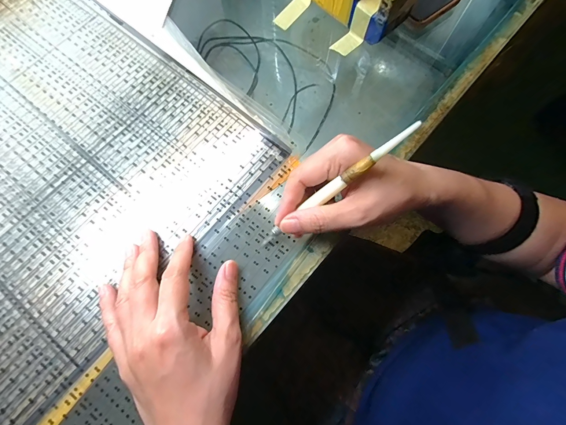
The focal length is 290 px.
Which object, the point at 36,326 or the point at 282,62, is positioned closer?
the point at 36,326

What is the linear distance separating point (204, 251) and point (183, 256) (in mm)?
27

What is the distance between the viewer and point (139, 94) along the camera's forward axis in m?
0.298

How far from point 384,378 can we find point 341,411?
0.070m

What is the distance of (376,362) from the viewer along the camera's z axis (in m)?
0.397

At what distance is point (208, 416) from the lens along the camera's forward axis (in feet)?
0.598

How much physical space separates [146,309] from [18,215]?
162 millimetres

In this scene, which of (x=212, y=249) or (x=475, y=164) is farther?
(x=475, y=164)

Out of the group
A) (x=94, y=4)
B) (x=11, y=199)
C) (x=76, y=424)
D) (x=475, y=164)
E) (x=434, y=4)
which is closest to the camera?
(x=76, y=424)

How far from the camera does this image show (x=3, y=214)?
0.853 feet

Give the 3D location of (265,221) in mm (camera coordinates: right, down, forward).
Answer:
(-16, 8, 259)

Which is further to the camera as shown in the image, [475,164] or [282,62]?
[475,164]

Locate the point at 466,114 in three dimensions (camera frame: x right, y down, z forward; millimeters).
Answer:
(895, -478, 1425)

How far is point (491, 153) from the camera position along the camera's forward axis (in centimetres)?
140.0

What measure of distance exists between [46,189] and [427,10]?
63.6 cm

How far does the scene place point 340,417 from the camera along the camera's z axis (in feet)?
1.223

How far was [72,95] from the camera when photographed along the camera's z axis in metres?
0.299

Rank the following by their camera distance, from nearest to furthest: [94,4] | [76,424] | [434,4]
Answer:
[76,424]
[94,4]
[434,4]

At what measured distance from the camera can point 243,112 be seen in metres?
0.289

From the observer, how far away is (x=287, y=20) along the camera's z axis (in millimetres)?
334

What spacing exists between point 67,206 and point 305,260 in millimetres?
219

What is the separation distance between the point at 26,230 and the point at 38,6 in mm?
270

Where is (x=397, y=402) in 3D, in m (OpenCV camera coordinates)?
(0.143, 0.236, 0.363)
